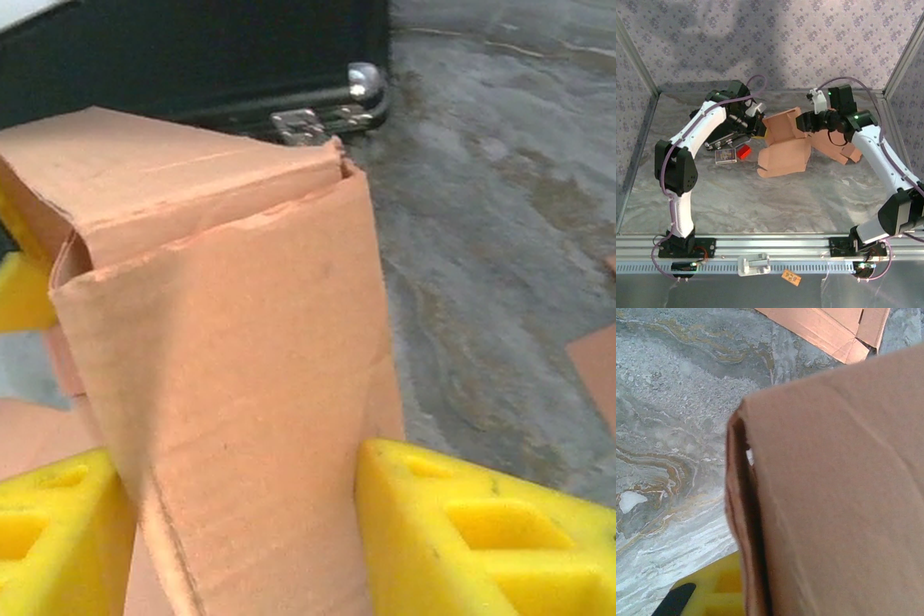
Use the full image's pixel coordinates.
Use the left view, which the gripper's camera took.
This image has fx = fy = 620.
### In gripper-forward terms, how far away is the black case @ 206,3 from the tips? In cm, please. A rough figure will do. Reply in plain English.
The along-axis distance from the fingertips to the black case @ 206,3 works out to 36 cm.

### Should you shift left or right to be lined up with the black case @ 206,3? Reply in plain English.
Aligning the TCP with the black case @ 206,3 requires a shift to the left.

